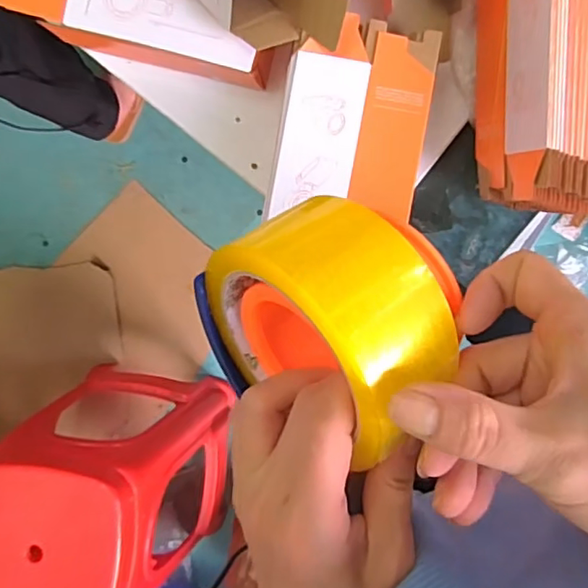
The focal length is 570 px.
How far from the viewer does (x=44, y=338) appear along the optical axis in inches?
58.79

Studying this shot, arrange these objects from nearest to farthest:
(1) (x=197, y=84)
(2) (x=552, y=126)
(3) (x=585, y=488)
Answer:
(3) (x=585, y=488)
(2) (x=552, y=126)
(1) (x=197, y=84)

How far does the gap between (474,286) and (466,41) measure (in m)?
0.361

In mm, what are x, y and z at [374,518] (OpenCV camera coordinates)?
(34, 88, 234)

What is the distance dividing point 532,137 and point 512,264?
0.786 feet

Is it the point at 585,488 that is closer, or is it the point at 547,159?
the point at 585,488

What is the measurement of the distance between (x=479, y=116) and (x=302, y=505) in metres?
0.398

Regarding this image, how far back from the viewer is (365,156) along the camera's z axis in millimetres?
453

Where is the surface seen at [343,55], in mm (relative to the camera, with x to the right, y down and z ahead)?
(43, -199, 446)

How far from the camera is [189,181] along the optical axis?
131.1 centimetres

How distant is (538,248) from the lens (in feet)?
3.841

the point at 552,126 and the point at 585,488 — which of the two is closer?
the point at 585,488

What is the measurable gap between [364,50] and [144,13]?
196 millimetres

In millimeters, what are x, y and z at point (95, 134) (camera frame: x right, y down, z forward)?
(-406, -348, 1237)

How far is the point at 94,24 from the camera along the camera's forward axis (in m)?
0.505

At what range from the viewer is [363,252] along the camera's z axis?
195 millimetres

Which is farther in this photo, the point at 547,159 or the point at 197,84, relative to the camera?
the point at 197,84

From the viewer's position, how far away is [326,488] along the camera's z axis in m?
0.208

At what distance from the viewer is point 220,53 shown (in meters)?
0.483

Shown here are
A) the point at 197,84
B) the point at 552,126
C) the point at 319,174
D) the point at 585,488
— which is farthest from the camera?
the point at 197,84

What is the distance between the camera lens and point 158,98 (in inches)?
21.97

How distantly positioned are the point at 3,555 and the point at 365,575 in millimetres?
960

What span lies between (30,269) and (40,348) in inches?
8.14
